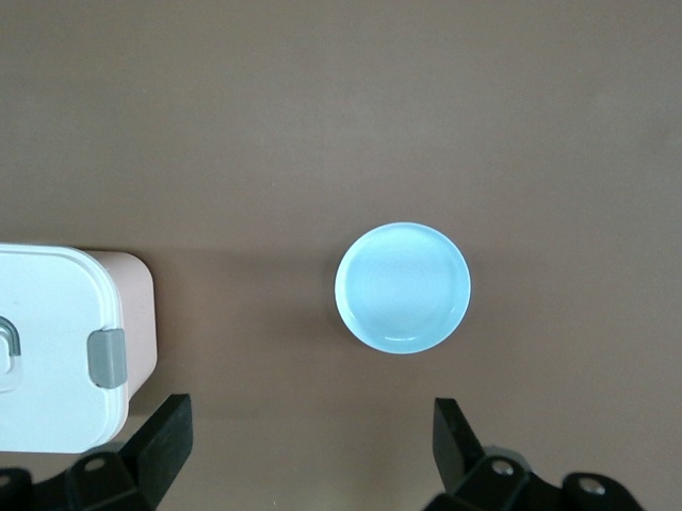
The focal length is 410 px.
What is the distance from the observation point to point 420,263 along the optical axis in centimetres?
57.3

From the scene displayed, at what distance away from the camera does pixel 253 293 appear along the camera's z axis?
59.0 centimetres

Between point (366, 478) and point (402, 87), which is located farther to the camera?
point (366, 478)

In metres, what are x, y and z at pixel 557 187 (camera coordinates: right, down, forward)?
(0.289, -0.094, 0.553)

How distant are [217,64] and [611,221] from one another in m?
0.57

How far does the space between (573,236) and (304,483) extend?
1.775 ft

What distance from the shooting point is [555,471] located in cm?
62.0

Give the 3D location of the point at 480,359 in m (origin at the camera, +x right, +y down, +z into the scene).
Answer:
(0.197, 0.148, 0.596)

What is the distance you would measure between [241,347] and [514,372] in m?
0.40

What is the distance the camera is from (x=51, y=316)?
0.44 metres

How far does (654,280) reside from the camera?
56.9 centimetres

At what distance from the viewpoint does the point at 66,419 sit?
45.5 centimetres

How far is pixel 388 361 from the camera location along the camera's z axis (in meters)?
0.60

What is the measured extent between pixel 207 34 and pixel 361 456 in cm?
63.6

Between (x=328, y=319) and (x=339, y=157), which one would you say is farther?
(x=328, y=319)

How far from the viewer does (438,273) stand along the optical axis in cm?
57.4

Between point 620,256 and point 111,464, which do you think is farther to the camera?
point 620,256

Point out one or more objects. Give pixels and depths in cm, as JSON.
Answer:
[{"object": "grey clip", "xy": [108, 358], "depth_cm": 43.9}]
